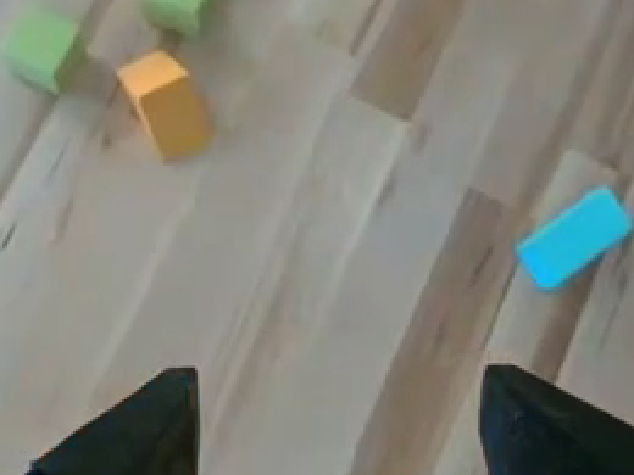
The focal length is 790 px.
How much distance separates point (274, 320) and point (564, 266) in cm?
16.0

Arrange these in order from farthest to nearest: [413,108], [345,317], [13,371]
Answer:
1. [413,108]
2. [345,317]
3. [13,371]

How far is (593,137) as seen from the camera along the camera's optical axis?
467 mm

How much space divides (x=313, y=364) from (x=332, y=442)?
42mm

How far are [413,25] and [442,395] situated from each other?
209 millimetres

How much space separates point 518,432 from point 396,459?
333 mm

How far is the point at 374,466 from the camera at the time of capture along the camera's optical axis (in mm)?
410

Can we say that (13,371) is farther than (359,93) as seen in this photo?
No

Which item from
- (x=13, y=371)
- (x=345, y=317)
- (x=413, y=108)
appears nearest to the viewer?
(x=13, y=371)

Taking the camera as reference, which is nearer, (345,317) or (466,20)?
(345,317)

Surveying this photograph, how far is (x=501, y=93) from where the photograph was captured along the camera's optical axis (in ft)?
1.51

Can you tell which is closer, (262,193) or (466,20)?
(262,193)

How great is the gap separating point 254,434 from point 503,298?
0.15 meters

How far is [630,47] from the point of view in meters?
0.48

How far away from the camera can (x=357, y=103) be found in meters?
0.45

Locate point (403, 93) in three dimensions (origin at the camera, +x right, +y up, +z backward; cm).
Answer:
(4.8, 8.0, -45.1)

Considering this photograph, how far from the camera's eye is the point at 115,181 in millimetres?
412

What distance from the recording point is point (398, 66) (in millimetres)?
453

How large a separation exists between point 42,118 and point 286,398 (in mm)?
195

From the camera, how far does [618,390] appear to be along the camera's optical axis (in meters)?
0.44

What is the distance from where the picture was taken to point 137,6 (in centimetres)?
43.2

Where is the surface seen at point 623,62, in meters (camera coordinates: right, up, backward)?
(0.180, 0.103, -0.480)

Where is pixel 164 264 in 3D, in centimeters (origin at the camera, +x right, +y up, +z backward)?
(-8.0, -1.4, -40.9)
